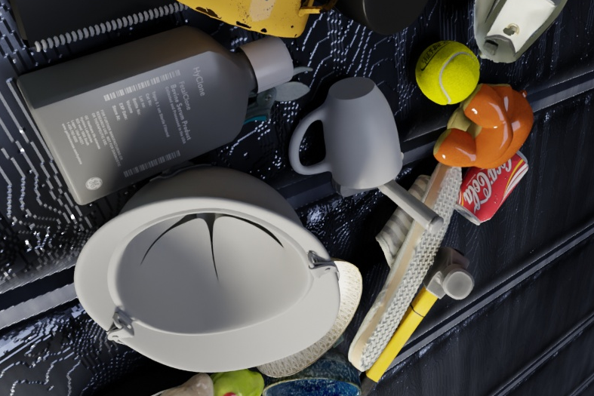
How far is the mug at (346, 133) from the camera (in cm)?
65.6
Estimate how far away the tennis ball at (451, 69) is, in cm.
72.0
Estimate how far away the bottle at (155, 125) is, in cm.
48.6
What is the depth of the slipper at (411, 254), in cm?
82.1
